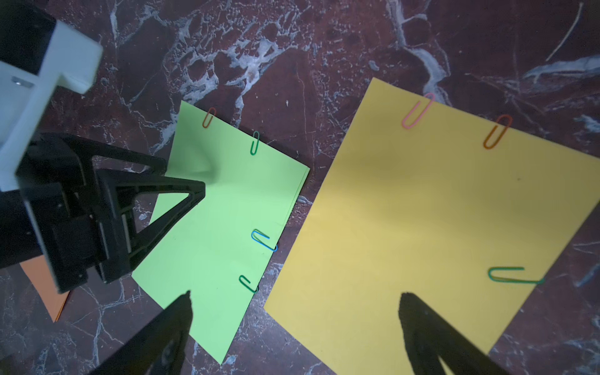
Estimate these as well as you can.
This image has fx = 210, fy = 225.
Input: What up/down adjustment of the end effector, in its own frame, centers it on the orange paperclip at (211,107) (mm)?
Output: up 57 millimetres
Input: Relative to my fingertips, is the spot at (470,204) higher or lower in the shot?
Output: higher
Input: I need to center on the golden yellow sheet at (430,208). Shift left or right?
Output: right
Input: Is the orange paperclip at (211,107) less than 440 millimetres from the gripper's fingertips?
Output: yes
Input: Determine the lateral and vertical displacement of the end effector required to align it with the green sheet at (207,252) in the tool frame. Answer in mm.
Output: left 93 millimetres, down 70 millimetres
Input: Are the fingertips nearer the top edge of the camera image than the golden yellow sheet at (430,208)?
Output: no
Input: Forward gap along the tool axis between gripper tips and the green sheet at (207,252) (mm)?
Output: 106 millimetres
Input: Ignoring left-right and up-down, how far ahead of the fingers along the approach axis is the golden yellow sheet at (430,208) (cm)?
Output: 6.9 centimetres
